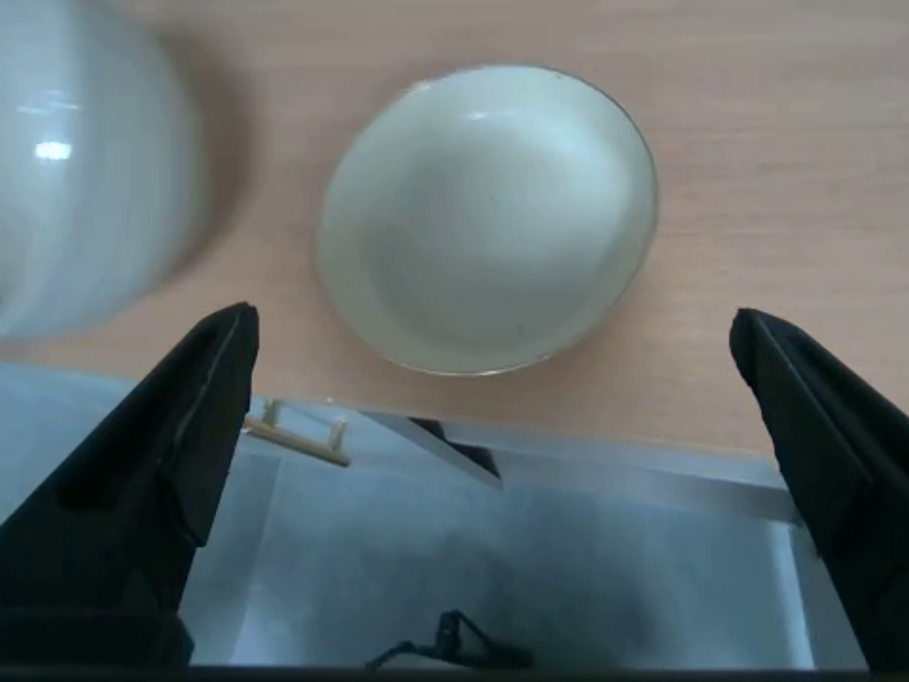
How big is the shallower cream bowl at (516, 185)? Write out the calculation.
True size: about 15.4 cm
Opposite edges: (374, 347), (599, 92)
Apparent size = sqrt((599 - 374)^2 + (347 - 92)^2) = 340 px
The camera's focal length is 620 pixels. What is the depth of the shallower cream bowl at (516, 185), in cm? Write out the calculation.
Distance = focal length * true size / apparent size = 620 * 15.4 / 340 = 28.1 cm
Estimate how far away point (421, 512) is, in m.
0.998
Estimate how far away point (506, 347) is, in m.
0.251
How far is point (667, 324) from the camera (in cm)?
24.5
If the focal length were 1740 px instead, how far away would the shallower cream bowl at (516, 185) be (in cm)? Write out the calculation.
Distance = focal length * true size / apparent size = 1740 * 15.4 / 340 = 78.8 cm
